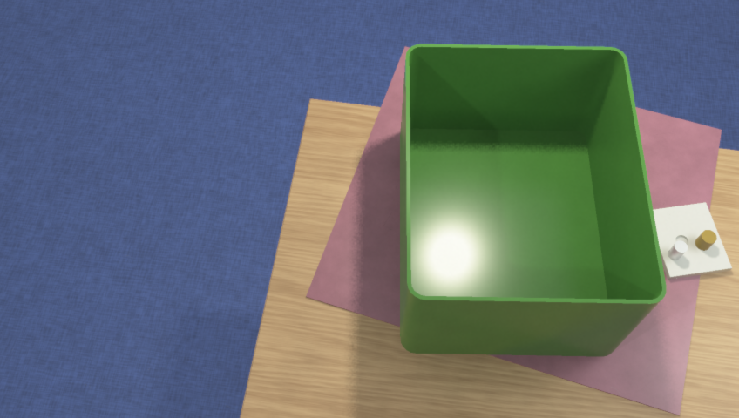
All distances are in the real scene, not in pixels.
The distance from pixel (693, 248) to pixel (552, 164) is 0.225 m.
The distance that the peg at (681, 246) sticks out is 0.026 m.
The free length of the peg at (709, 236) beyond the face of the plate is 0.023 m.
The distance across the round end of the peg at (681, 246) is 0.018 m.
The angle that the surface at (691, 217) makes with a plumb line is 90 deg.
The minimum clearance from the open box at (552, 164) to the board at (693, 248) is 0.065 m.
